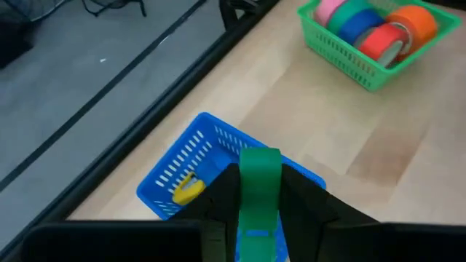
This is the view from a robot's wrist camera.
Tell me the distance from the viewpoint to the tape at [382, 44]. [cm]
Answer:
I'd estimate 26.1 centimetres.
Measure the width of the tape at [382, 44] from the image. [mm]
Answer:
About 39 millimetres across.
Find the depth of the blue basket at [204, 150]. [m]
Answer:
Its depth is about 0.292 metres.
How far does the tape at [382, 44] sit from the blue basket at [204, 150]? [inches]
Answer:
Just about 9.3 inches.
